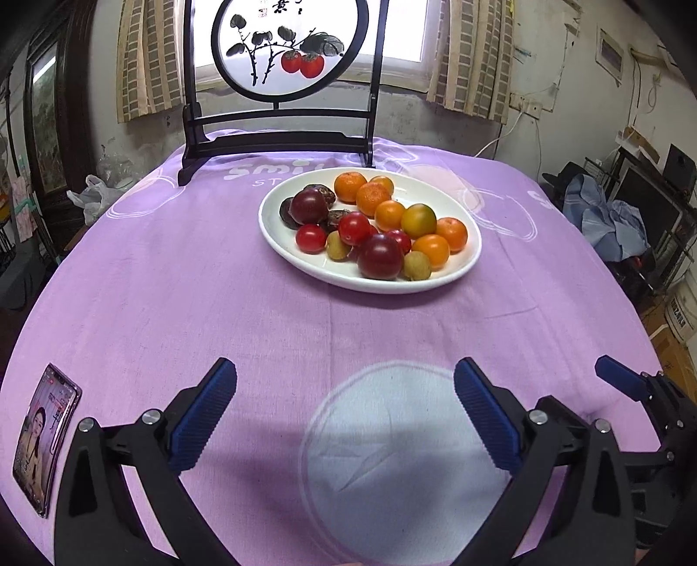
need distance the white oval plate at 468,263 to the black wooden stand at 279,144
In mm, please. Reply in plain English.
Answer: Around 400 millimeters.
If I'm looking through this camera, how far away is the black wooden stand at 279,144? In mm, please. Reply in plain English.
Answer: 441 millimeters, roughly.
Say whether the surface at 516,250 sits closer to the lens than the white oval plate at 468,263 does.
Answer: No.
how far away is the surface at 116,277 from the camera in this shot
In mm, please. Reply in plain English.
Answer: Close to 229 millimeters.
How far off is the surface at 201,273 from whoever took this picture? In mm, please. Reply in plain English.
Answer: Its depth is about 250 millimeters.
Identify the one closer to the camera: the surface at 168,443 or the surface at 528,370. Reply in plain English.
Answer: The surface at 168,443, it seems.
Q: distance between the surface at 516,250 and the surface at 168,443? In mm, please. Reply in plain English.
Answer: The distance is about 402 millimeters.
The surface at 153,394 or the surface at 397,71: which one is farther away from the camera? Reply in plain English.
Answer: That's the surface at 397,71.
